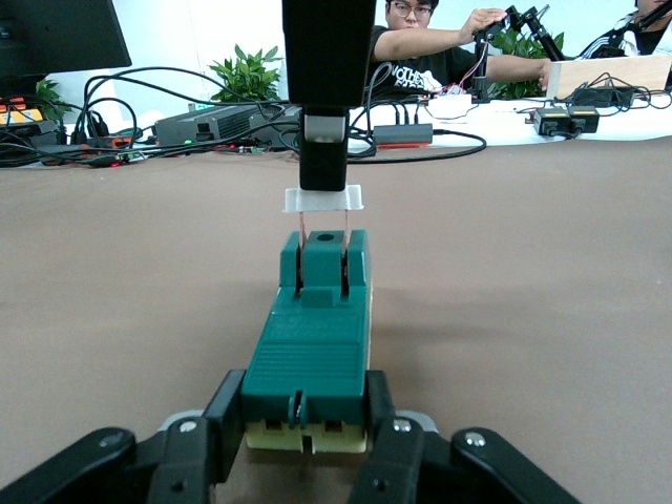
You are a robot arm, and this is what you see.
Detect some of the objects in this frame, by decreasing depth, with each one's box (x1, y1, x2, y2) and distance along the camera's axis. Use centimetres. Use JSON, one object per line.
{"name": "black power adapter", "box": [570, 86, 636, 108], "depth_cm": 90.3}
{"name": "black computer monitor", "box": [0, 0, 131, 97], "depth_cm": 73.9}
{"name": "gray electronic device box", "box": [155, 105, 259, 146], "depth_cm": 73.2}
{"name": "gray electronic device box", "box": [250, 105, 301, 150], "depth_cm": 66.5}

